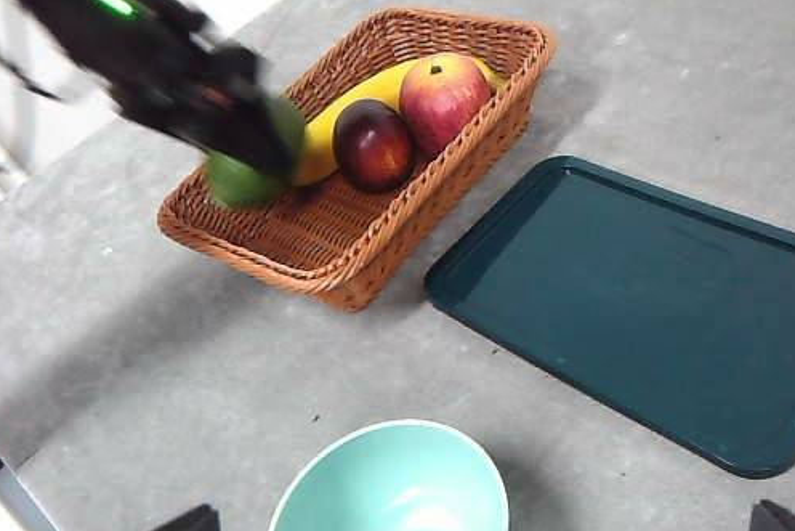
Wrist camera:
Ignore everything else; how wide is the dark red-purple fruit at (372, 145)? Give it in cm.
About 5.6 cm across.
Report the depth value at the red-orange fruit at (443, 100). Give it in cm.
Its depth is about 51.8 cm.
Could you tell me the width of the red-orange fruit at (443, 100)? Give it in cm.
Somewhere near 6.6 cm.
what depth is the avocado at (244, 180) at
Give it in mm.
Close to 523 mm.
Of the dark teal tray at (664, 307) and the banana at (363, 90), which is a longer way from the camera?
It would be the banana.
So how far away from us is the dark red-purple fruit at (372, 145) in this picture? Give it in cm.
52.4 cm from the camera.
